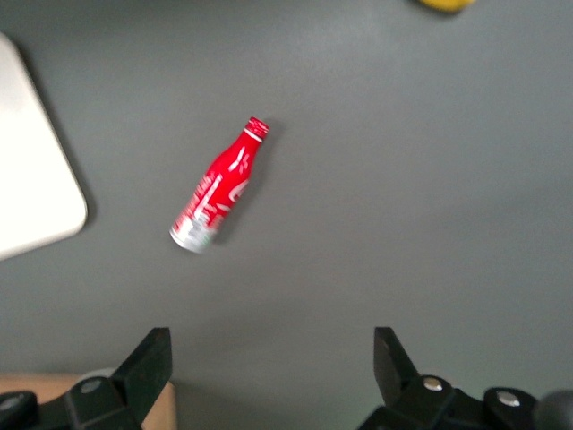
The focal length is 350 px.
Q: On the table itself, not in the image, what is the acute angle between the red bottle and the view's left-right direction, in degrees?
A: Around 55 degrees.
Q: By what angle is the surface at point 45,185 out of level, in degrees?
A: Around 2 degrees.
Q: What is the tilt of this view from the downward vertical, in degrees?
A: Around 12 degrees.
